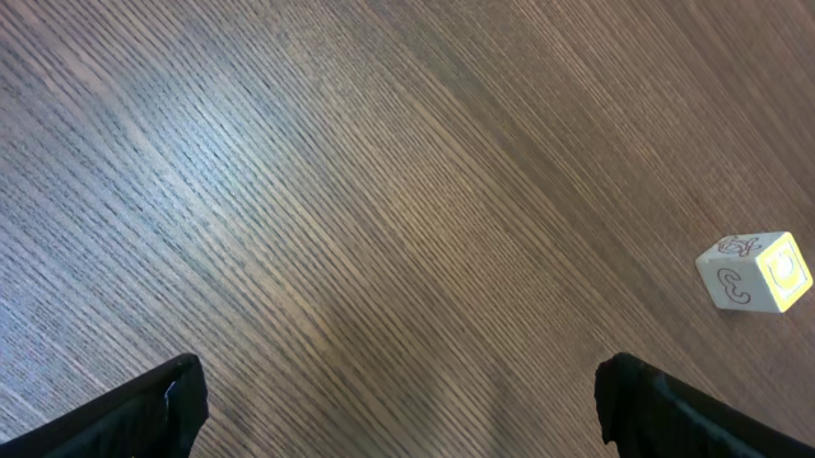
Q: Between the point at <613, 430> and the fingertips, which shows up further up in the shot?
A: In the shot, the fingertips appear further up.
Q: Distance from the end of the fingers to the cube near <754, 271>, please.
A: Straight-line range from the fingertips to the cube near <754, 271>: 19.4 cm.
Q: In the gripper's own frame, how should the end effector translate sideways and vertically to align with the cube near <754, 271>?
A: To center the cube near <754, 271> on the tool axis, the gripper moves 16.5 cm to the right and 3.1 cm down.
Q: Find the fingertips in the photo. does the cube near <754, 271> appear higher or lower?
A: In the photo, the cube near <754, 271> appears higher than the fingertips.
